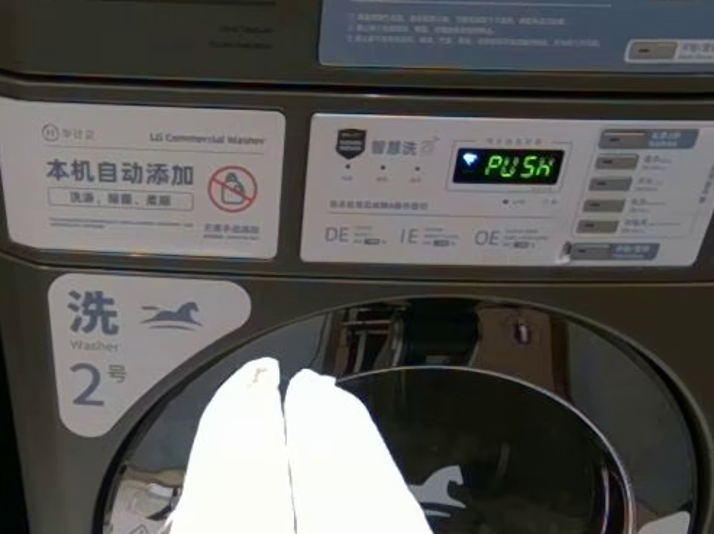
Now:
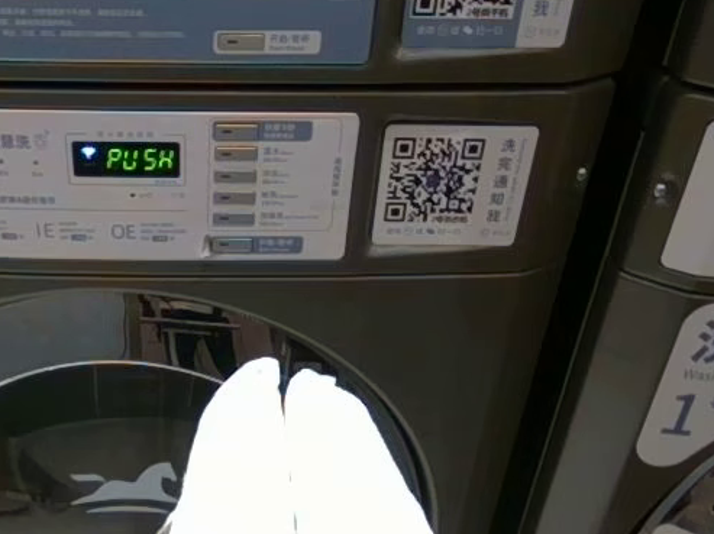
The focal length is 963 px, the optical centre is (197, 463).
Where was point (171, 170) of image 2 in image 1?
[549, 177]
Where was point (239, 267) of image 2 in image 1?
[590, 273]
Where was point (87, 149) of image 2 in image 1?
[469, 156]
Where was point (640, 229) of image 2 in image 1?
out of view
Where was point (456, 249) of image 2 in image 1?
out of view
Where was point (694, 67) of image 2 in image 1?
out of view
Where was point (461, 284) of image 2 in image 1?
out of view
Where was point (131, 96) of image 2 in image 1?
[528, 103]
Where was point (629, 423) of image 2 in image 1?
out of view
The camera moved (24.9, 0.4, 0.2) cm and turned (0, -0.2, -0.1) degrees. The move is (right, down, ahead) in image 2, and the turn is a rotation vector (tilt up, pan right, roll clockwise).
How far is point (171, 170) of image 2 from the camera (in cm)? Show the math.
Match in image 1: (549, 177)
Lens distortion: small
With the camera's turn undone = (549, 177) rotated by (0, 0.2, 0.1) degrees = (553, 177)
Parallax in x = 553 - 171 = 382 px
Pixels from centre = 553 - 197 = 356 px
Depth = (focal length * move right - pixels from centre * move ahead) / parallax = (963 * 24.9 - 356 * 0.2) / 382 = (23978.7 - 71.2) / 382 = 23907.5 / 382 = 62.6 cm
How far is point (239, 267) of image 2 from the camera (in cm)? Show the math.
Match in image 1: (590, 273)
Lens distortion: small
With the camera's turn undone = (590, 273) rotated by (0, 0.2, 0.1) degrees = (594, 273)
Parallax in x = 594 - 239 = 355 px
Pixels from centre = 594 - 197 = 397 px
Depth = (focal length * move right - pixels from centre * move ahead) / parallax = (963 * 24.9 - 397 * 0.2) / 355 = (23978.7 - 79.4) / 355 = 23899.3 / 355 = 67.3 cm
